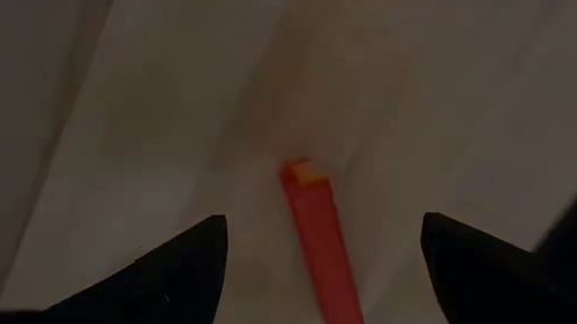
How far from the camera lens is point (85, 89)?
11.6 centimetres

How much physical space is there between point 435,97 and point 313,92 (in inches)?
1.76

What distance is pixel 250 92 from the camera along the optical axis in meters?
0.123

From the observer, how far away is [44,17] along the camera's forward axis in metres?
0.108

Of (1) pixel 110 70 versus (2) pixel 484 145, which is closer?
(1) pixel 110 70

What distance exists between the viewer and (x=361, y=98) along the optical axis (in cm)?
12.9

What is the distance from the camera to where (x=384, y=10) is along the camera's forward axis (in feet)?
0.392

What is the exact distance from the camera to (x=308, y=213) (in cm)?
11.6

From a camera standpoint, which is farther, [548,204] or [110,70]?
[548,204]

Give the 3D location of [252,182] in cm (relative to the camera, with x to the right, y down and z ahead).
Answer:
(-1.3, 0.8, 13.6)

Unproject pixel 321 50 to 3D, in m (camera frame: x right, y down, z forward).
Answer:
(0.011, -0.036, 0.121)

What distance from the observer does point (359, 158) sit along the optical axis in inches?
5.42

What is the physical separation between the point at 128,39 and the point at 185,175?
4.7 centimetres

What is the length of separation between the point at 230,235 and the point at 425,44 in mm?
98

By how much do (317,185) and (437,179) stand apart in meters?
0.058

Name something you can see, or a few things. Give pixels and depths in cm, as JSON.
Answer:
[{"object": "red bar block", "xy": [326, 262], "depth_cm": 12.2}]

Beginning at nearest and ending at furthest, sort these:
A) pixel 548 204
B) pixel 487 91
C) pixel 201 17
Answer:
pixel 201 17, pixel 487 91, pixel 548 204

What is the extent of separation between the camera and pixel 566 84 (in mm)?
138
